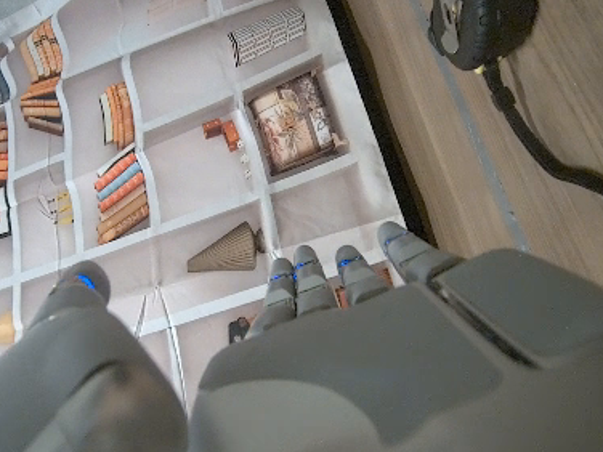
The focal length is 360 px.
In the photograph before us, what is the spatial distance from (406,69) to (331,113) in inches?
5.99

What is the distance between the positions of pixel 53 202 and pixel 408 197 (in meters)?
0.640

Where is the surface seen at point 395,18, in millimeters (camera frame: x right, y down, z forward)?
(107, -225, 439)

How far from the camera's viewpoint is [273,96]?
1.922 ft

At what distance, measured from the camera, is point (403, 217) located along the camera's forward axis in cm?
54.5

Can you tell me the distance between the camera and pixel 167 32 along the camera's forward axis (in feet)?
2.229

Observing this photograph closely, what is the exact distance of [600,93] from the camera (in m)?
0.194

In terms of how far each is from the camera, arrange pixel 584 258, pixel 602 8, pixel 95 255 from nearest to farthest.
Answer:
pixel 602 8 → pixel 584 258 → pixel 95 255

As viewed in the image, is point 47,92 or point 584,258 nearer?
point 584,258

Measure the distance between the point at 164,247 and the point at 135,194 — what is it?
0.119 m

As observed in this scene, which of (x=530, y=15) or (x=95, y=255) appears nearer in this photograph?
(x=530, y=15)

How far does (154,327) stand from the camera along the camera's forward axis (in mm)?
555

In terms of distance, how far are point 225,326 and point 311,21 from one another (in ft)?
1.608

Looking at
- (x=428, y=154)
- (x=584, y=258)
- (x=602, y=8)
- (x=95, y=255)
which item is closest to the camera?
(x=602, y=8)

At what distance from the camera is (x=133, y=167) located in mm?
623

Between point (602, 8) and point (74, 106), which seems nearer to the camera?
point (602, 8)

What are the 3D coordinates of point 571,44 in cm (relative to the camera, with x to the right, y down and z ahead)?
(13.4, -8.5, 20.1)

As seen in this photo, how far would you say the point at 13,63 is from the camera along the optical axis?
715mm

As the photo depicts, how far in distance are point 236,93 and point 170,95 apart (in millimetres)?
134

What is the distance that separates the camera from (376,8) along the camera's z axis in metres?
0.494

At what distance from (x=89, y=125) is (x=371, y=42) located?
0.541 m

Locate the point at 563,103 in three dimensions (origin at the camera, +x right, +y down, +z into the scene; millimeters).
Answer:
(142, -62, 219)

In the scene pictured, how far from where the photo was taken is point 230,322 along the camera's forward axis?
1.781 ft
